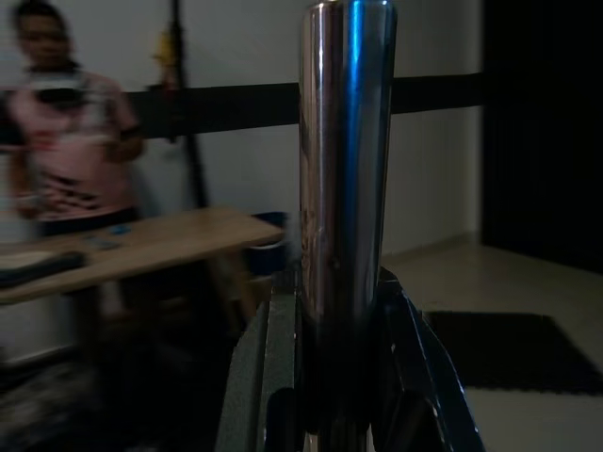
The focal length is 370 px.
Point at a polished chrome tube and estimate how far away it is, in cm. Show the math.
Position in the image: (349, 40)
Edge pixels: (301, 221), (381, 226)
Size in the image = √((381 − 301)² + (226 − 221)²) = 80 px
Real size ≈ 1.5 cm
Depth = focal length × real size ÷ size in the image = 370 × 1.5 ÷ 80 = 6.9 cm
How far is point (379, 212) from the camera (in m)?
0.071
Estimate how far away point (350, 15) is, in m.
0.063
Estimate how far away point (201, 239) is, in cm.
102.4
